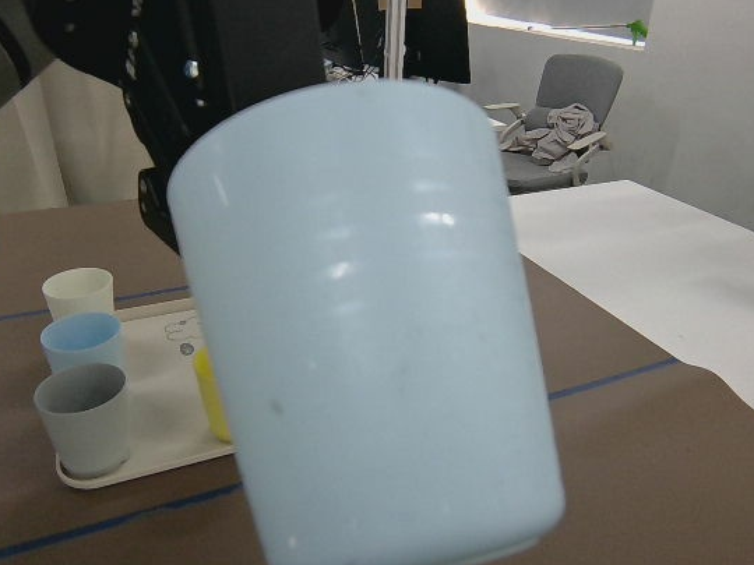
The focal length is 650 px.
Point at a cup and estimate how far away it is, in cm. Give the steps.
Location: (90, 389)
Edge pixels: (80, 366), (83, 477)
Size in the image = √((83 − 80)² + (477 − 366)²) = 111 px
Physical size ≈ 10.0 cm
Depth = focal length × physical size / size in the image = 650 × 10.0 / 111 = 58.6 cm
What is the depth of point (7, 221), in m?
1.138
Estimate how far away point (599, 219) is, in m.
1.452
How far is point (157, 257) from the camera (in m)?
1.014
